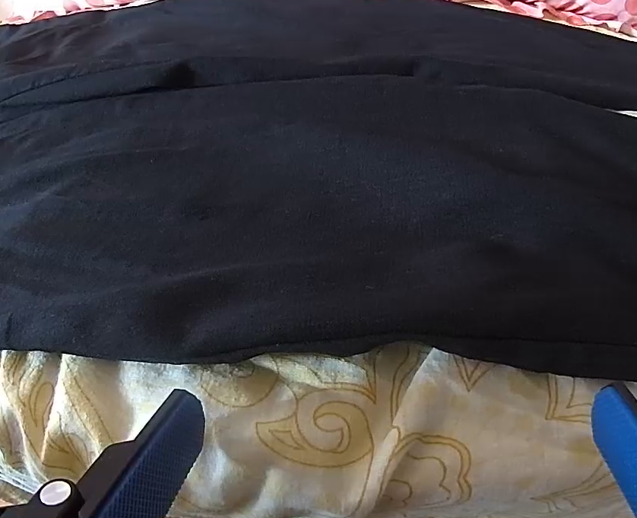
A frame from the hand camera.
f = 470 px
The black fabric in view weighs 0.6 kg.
**When you look at this picture and think about how far things are from the camera, which would you say is nearer, the point at (x=124, y=448) or the point at (x=434, y=407)?**
The point at (x=124, y=448)

**What's the spatial distance between the point at (x=436, y=186) and the yellow patterned cover at (x=400, y=446) (cm)?**
10.3 cm

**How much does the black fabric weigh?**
0.6 kg

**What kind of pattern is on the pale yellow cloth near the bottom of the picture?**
It has swirling, curved outlines in a darker golden yellow.

**Hey, which is nearer the camera, the yellow patterned cover at (x=400, y=446) or the point at (x=436, y=186)?**
The yellow patterned cover at (x=400, y=446)

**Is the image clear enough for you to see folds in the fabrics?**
Yes, it is reasonably clear, and folds can be seen in the fabrics.

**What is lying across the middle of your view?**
A piece of black fabric, possibly a garment, is laid out there.

